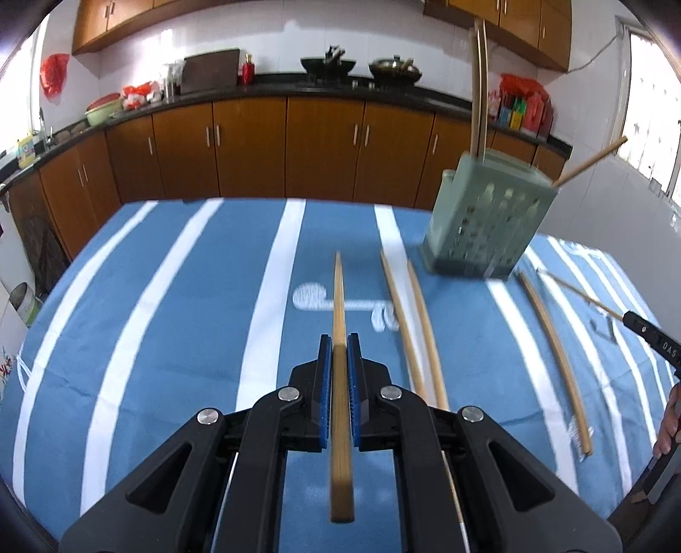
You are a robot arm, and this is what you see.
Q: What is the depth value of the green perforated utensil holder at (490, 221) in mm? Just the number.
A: 237
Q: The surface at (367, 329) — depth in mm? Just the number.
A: 223
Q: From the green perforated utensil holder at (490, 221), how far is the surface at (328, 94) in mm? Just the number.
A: 1133
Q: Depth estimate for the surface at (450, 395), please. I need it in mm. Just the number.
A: 180
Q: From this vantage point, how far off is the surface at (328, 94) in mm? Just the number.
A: 1017
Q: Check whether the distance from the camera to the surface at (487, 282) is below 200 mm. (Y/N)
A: N
